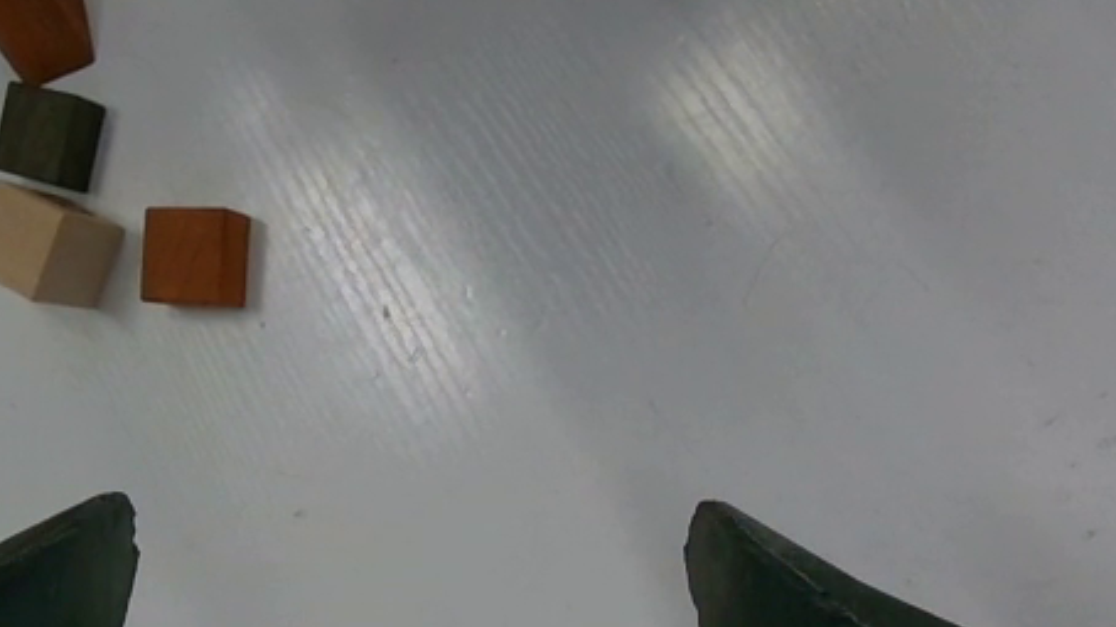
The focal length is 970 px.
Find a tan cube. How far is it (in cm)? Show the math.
Location: (43, 247)
Endpoints: (26, 295), (63, 199)
Apparent size = √((63 - 26)² + (295 - 199)²) = 103 px
Real size ≈ 3.2 cm
Distance from the camera = focal length × real size / apparent size = 970 × 3.2 / 103 = 30.1 cm
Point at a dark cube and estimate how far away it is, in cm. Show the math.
Location: (47, 136)
Endpoints: (1, 126), (97, 148)
Apparent size = √((97 - 1)² + (148 - 126)²) = 98 px
Real size ≈ 3.2 cm
Distance from the camera = focal length × real size / apparent size = 970 × 3.2 / 98 = 31.7 cm
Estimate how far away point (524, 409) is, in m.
0.28
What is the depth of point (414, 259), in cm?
28.6
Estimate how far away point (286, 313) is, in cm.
30.0
